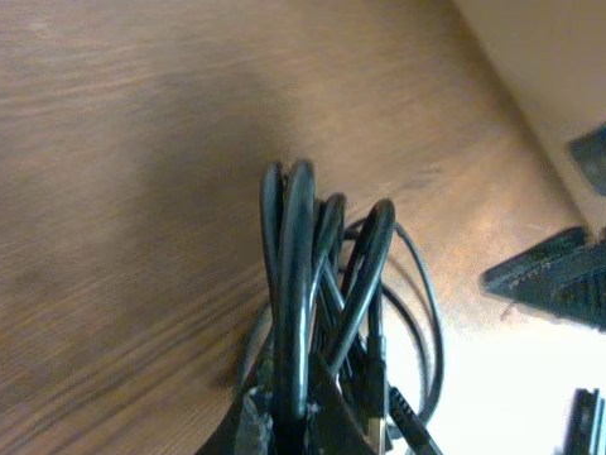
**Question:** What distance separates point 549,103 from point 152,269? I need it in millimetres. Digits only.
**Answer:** 727

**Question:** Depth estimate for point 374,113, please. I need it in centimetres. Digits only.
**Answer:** 43.4

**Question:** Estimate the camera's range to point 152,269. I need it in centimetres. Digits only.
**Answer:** 23.4

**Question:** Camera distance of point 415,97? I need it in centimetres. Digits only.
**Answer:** 50.4

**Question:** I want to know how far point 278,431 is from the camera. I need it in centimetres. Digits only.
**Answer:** 6.0

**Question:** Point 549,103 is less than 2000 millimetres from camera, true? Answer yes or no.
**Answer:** yes

